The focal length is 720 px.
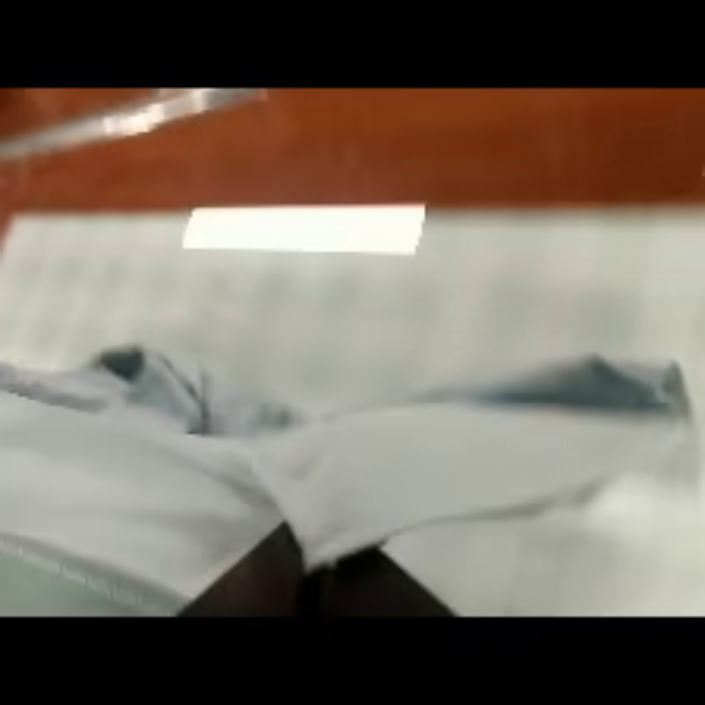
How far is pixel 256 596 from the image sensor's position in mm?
137

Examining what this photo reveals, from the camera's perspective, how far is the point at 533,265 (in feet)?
1.973

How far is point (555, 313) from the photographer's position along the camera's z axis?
0.579 m

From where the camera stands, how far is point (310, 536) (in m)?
0.175

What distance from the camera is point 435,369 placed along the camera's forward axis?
600mm

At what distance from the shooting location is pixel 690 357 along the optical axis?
0.517 metres

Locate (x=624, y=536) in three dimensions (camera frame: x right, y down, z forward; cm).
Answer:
(21.7, 9.9, 49.2)

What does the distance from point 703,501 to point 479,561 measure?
0.500 ft

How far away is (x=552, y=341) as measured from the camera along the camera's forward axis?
1.860 feet

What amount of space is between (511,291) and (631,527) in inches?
8.42

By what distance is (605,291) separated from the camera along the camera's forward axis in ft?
1.859

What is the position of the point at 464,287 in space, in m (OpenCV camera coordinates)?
(0.137, -0.090, 0.624)

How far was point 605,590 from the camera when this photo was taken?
1.588 ft

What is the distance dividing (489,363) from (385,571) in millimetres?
453

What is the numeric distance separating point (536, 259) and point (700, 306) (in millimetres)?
129

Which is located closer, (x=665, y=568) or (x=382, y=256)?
(x=665, y=568)

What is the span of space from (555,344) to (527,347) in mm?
21

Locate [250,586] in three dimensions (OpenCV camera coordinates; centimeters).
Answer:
(-1.1, 3.9, 14.2)

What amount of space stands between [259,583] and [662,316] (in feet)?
1.614
